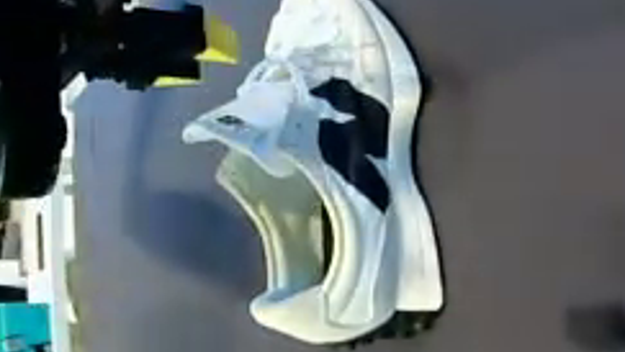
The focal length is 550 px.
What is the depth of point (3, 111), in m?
0.214
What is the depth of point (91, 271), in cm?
101.9
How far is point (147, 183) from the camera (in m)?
0.783
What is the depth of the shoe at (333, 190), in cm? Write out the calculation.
Actual size ≈ 22.5 cm
Opposite edges: (270, 26), (387, 329)
Apparent size = sqrt((387 - 270)^2 + (329 - 26)^2) = 325 px
Distance = focal length * actual size / apparent size = 550 * 22.5 / 325 = 38.1 cm
